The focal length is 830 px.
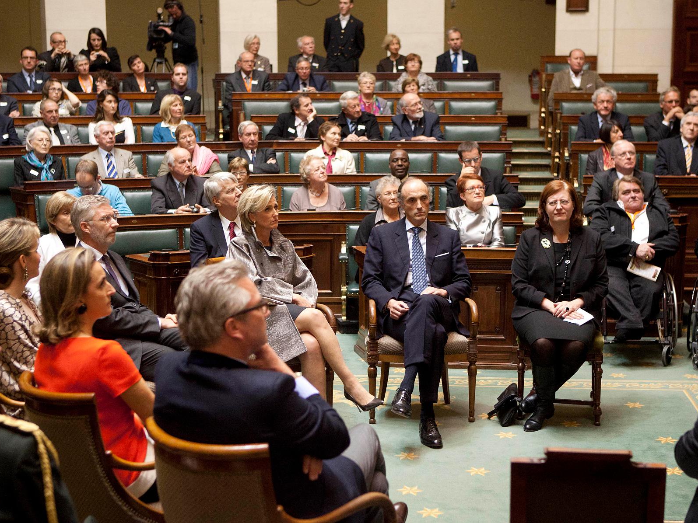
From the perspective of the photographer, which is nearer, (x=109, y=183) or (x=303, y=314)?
(x=303, y=314)

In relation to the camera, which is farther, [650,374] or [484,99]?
[484,99]

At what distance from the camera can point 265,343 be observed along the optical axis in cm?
213

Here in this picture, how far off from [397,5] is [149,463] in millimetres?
10334

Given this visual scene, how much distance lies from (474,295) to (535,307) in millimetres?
834

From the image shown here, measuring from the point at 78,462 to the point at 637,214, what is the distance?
4.29m

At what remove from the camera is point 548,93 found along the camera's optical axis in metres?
10.1

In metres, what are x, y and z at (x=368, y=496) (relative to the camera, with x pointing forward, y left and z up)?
(2.12, -0.05, -0.60)

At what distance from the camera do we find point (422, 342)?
406 cm

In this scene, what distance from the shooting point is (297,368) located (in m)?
3.94

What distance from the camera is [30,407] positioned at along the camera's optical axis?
221 centimetres

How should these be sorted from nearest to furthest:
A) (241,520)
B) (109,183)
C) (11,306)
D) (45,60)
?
(241,520) < (11,306) < (109,183) < (45,60)

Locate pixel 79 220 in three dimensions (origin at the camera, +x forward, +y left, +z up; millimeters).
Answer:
(3736, 1201, 184)

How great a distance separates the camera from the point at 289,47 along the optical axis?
15349 mm

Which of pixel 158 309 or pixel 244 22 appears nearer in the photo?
pixel 158 309

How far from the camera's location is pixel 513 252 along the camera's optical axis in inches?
196

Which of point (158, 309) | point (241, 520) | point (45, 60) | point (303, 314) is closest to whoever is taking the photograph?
point (241, 520)

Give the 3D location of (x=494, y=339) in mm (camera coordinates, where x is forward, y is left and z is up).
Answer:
(5172, -910, -488)

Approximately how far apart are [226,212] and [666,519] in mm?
2678

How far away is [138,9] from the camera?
15021 millimetres

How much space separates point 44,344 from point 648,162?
620 centimetres

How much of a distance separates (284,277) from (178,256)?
120 centimetres

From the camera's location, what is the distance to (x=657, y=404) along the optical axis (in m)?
4.47
